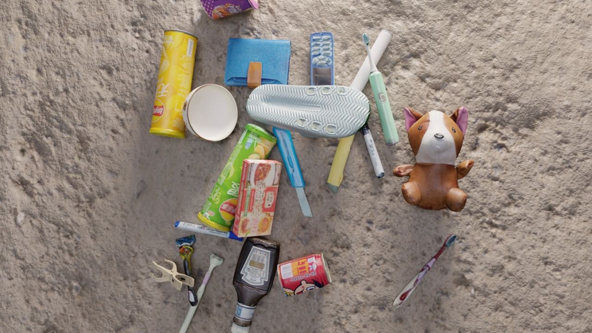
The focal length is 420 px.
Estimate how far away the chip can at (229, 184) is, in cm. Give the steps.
Edges: (263, 128), (211, 227)
Physical size across the view ~ 22.5 cm
Size in the image = sqrt((263 - 211)**2 + (227 - 128)**2) = 112 px
Depth = focal length * physical size / size in the image = 420 * 22.5 / 112 = 84.4 cm
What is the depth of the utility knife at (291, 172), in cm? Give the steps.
Edges: (280, 128), (311, 217)
Physical size across the view ~ 19.1 cm
Size in the image = sqrt((311 - 280)**2 + (217 - 128)**2) = 94 px
Depth = focal length * physical size / size in the image = 420 * 19.1 / 94 = 85.3 cm
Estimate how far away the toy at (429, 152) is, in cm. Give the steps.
Edges: (433, 110), (433, 210)
Physical size across the view ~ 18.7 cm
Size in the image = 210 - 110 = 100 px
Depth = focal length * physical size / size in the image = 420 * 18.7 / 100 = 78.5 cm
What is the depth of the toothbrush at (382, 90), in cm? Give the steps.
Edges: (364, 33), (393, 145)
Physical size across the view ~ 22.7 cm
Size in the image = sqrt((393 - 364)**2 + (145 - 33)**2) = 116 px
Depth = focal length * physical size / size in the image = 420 * 22.7 / 116 = 82.2 cm
